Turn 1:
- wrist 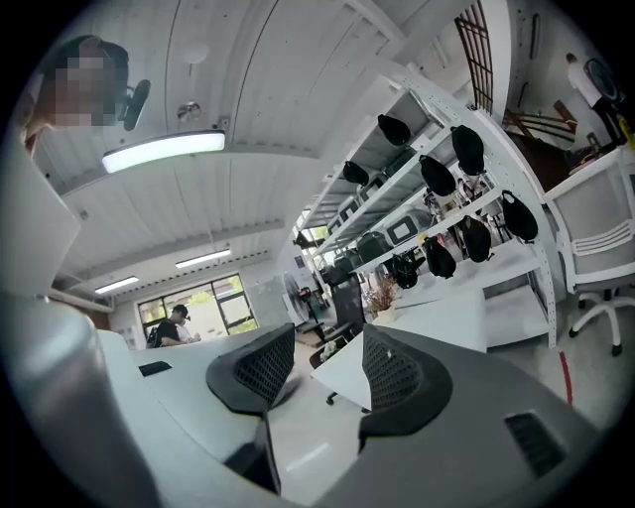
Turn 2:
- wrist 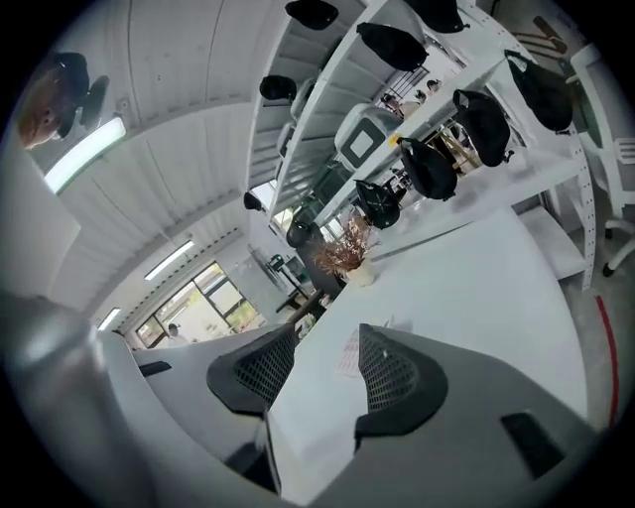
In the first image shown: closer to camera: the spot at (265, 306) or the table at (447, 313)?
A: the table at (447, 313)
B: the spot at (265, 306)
A

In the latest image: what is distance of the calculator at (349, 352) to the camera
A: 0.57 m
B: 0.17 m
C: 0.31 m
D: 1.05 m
C

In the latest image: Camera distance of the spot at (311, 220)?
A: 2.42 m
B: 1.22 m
B

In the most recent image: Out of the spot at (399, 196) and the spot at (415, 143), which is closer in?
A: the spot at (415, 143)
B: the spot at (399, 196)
A

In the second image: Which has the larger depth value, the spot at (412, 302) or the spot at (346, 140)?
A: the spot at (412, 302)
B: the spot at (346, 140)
B

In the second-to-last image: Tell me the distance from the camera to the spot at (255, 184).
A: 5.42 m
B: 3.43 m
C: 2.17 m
C

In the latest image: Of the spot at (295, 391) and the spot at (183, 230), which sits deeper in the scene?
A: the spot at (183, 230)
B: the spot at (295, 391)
A

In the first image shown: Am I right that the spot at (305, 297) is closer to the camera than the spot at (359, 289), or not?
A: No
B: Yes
A

